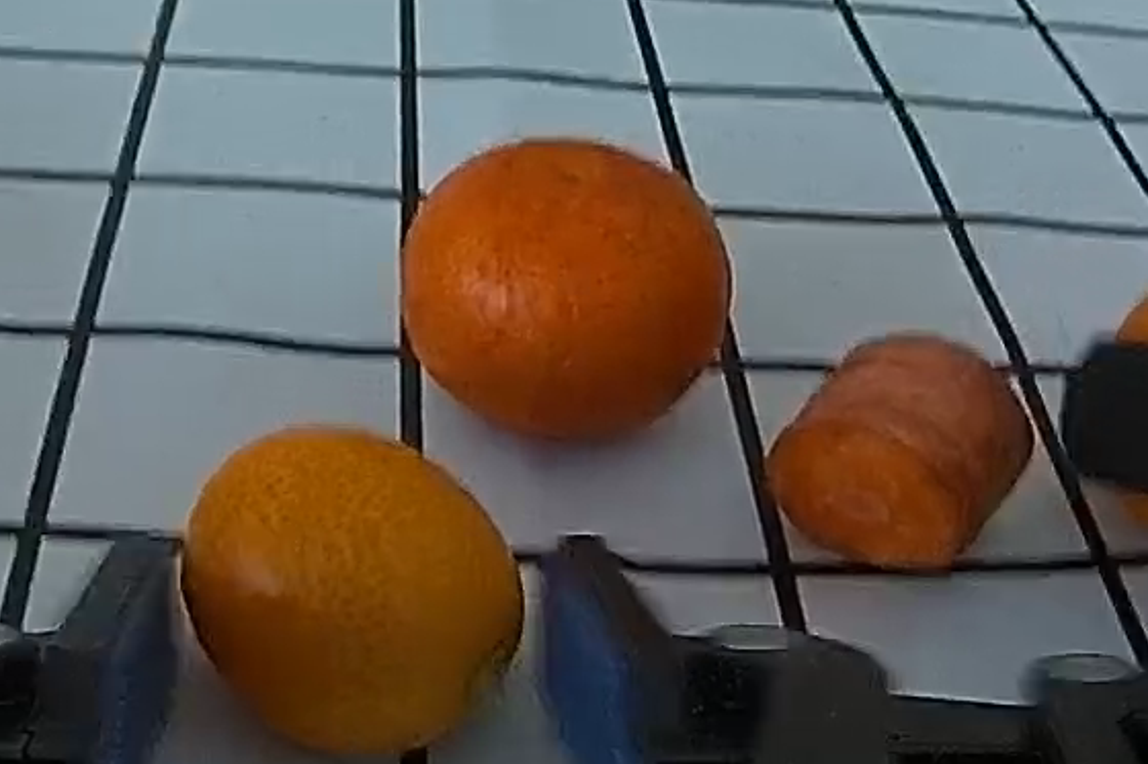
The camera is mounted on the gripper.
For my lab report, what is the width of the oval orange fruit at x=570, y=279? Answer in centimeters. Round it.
~4 centimeters
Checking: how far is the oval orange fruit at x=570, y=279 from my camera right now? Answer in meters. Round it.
~0.18 meters
